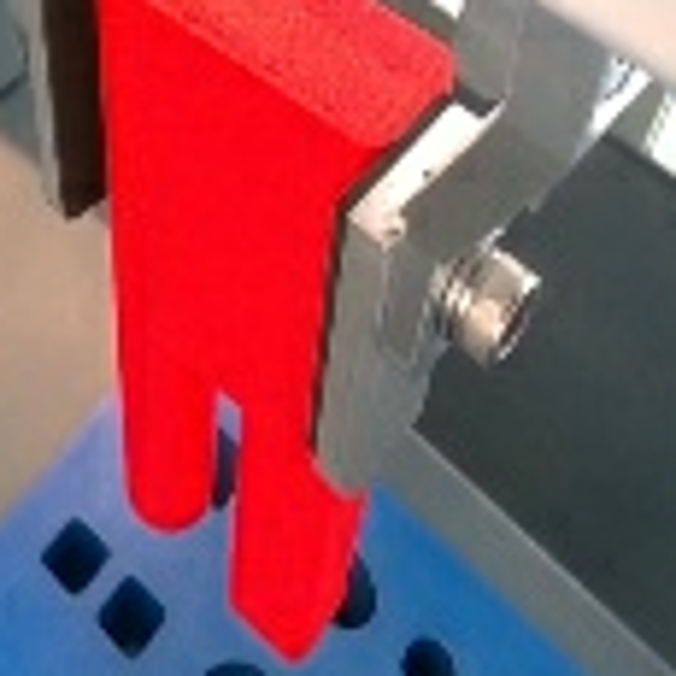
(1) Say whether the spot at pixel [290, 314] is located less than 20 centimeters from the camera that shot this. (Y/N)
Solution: Y
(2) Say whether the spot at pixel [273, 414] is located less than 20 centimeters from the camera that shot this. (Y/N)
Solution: Y
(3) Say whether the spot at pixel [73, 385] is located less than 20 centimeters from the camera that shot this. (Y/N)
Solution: N
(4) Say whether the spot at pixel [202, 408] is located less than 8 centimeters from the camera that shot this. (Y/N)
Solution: N
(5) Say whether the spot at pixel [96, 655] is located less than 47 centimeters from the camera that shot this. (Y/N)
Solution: Y
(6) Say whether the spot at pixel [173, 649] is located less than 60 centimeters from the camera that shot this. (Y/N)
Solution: Y
